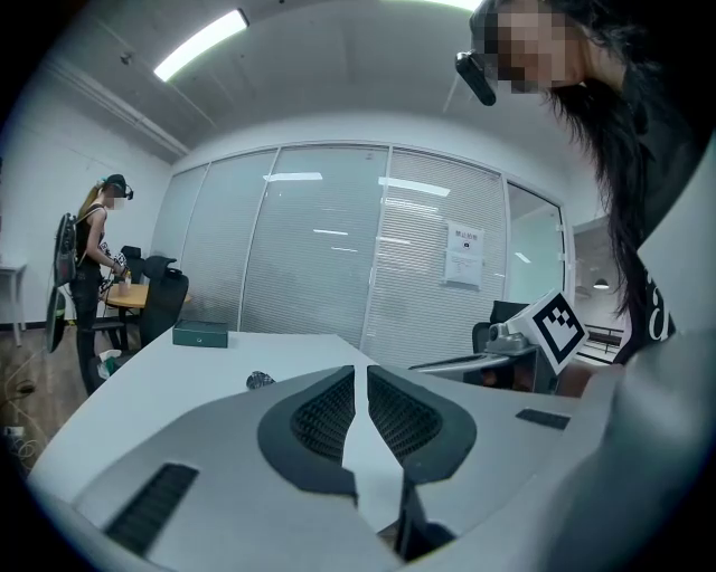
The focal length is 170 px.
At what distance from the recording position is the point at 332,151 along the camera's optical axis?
1.296 m

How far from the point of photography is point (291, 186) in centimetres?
131.2

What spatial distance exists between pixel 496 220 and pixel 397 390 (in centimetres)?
170.0

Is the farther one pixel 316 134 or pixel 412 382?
pixel 316 134

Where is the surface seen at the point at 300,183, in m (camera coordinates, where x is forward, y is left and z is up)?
(1.307, 0.523, 0.898)

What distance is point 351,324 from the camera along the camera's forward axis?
4.046 feet

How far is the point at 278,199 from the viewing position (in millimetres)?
1318

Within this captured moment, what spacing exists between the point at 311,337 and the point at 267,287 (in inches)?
24.64

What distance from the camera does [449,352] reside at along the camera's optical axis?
1162 mm

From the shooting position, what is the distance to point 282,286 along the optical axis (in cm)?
128.5

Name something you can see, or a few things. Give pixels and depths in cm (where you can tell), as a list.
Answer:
- umbrella (261,381): 39.4 cm
- person (95,267)
- green box (200,332)

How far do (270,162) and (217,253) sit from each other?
103.7cm

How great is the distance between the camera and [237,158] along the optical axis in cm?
138.4

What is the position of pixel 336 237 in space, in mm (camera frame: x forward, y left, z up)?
(1264, 183, 373)

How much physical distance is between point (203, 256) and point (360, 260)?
1.635 metres

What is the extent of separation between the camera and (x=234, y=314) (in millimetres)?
1308

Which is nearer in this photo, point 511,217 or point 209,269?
point 511,217

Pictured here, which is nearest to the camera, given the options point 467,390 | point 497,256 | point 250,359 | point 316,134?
point 467,390
